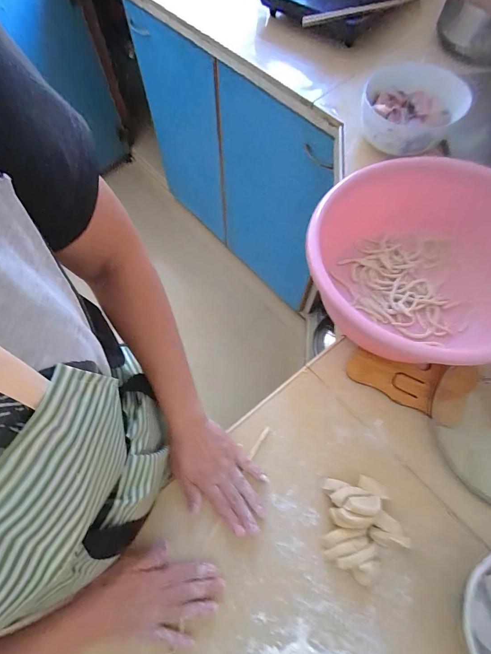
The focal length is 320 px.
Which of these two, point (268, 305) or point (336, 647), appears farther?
point (268, 305)

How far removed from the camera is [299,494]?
1.340 feet

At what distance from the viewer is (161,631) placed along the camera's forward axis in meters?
0.323

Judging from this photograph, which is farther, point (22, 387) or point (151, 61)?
point (151, 61)

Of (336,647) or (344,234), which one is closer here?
(336,647)

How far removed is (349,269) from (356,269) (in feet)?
0.037

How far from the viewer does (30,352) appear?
16.8 centimetres

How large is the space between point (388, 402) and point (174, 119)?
4.270ft

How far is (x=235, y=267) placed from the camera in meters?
1.565

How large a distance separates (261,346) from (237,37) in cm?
100.6

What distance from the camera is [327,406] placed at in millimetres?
467

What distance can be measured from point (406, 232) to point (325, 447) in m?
0.382

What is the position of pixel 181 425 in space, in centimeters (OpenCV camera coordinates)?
(-8.0, 12.6, 38.1)

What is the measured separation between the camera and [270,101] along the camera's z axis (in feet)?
2.906

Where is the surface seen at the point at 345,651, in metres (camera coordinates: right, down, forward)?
(0.115, 0.376, 0.334)

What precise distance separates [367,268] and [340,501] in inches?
14.35

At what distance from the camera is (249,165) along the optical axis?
1171mm

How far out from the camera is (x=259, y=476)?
0.409m

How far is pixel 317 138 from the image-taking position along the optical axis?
0.831 metres

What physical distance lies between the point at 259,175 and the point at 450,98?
56.9 centimetres

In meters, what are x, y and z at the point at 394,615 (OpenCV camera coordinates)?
(0.176, 0.344, 0.354)

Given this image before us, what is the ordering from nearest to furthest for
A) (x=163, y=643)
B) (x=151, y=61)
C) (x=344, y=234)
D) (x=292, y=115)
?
(x=163, y=643), (x=344, y=234), (x=292, y=115), (x=151, y=61)

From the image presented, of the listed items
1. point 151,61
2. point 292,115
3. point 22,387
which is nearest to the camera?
point 22,387
